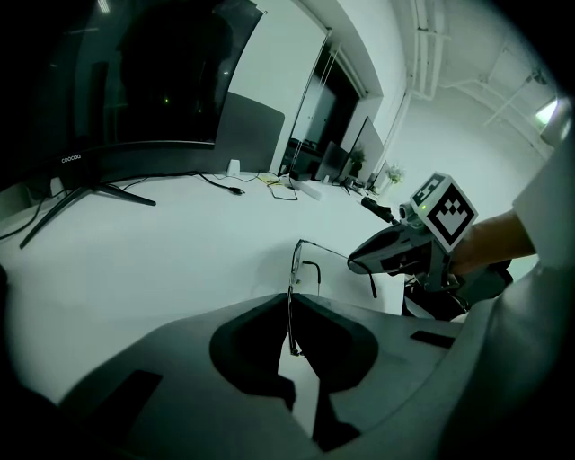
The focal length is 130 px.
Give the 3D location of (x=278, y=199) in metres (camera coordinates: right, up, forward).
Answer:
(-0.028, 0.089, 0.403)

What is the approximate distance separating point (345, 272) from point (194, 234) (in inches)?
10.79

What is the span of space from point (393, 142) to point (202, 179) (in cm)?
309.1

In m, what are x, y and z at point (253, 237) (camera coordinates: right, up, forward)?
(-0.062, -0.015, 0.238)

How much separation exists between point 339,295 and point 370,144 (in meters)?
1.036

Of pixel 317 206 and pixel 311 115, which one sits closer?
pixel 317 206

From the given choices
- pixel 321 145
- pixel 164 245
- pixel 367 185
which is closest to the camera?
pixel 164 245

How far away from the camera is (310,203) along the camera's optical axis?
463mm

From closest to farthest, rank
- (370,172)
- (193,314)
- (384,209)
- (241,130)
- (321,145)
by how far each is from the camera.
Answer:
(193,314) < (241,130) < (384,209) < (370,172) < (321,145)

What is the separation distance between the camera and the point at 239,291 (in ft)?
0.506

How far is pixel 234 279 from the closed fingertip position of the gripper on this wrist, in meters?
0.095

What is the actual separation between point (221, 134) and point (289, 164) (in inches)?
32.45

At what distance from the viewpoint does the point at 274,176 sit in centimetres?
57.9

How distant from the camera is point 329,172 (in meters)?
0.864

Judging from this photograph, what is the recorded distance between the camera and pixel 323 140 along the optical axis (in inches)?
51.60

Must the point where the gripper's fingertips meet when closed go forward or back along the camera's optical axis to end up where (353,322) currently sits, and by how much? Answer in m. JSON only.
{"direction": "back", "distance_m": 0.051}

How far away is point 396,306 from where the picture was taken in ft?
0.658

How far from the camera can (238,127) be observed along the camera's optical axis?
341 mm

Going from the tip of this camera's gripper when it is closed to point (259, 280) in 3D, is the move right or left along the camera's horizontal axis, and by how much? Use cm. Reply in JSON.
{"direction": "left", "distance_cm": 4.8}

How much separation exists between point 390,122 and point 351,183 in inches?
64.46

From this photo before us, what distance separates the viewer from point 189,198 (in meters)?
0.262

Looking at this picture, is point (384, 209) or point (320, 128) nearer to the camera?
point (384, 209)

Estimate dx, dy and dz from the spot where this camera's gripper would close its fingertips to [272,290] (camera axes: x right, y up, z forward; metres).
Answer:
(-0.029, -0.028, 0.060)

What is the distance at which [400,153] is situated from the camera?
6.293ft

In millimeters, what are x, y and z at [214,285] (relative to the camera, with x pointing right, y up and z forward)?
(-91, -69, 148)

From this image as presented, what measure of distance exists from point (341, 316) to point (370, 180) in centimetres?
198.9

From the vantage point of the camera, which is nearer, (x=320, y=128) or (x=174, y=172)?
(x=174, y=172)
